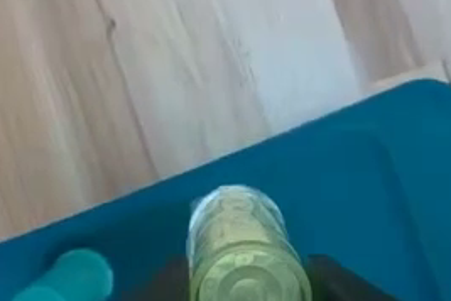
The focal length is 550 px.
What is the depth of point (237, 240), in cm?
10.1
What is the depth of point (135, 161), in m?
0.24
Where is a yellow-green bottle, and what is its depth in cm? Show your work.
Location: (250, 300)
Edges: (192, 276), (303, 268)
Size in pixels = √((303 − 192)² + (276 − 268)²) = 111 px
True size ≈ 2.0 cm
Distance = focal length × true size ÷ size in pixels = 550 × 2.0 ÷ 111 = 9.9 cm
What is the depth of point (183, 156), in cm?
24.6
